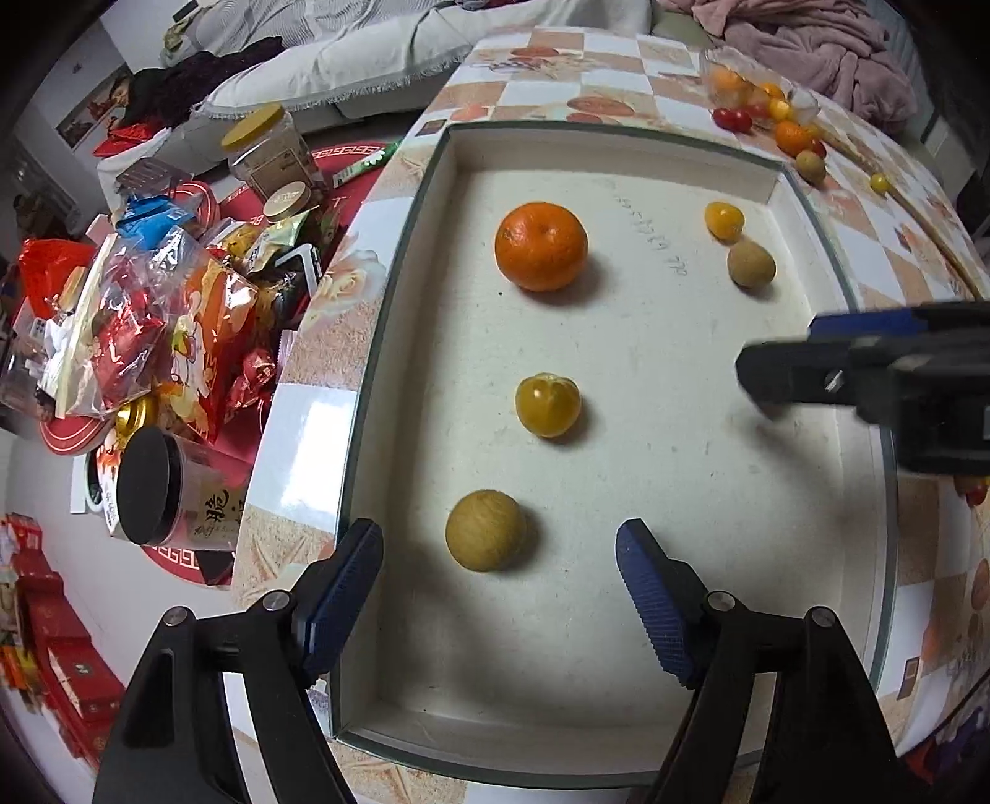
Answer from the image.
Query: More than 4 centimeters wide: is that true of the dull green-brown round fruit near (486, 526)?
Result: no
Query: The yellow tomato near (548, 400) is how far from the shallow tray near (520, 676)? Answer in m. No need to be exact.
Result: about 0.10 meters
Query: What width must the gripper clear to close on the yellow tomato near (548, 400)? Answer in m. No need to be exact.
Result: about 0.02 meters
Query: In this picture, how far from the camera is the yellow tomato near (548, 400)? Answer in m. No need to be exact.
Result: about 0.12 meters
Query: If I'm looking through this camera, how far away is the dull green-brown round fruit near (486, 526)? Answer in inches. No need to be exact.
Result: about 4 inches
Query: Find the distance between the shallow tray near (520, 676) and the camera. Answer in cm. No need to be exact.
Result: about 12 centimeters
